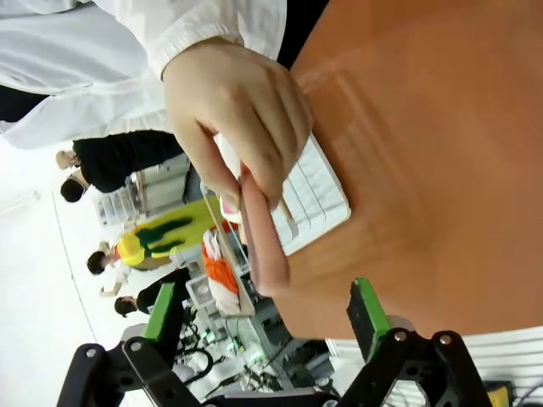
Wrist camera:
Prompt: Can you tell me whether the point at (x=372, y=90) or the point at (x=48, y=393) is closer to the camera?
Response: The point at (x=372, y=90)

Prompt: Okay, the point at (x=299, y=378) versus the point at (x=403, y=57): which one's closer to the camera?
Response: The point at (x=403, y=57)

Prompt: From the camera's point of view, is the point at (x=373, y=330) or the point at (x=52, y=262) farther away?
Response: The point at (x=52, y=262)

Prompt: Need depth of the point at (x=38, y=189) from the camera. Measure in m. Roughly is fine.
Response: 4.1 meters

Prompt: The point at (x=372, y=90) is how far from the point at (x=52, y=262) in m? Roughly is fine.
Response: 5.1 meters

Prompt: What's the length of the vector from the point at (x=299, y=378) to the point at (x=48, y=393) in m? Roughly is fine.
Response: 4.0 meters

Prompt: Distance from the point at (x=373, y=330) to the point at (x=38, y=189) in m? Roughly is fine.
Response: 5.6 meters

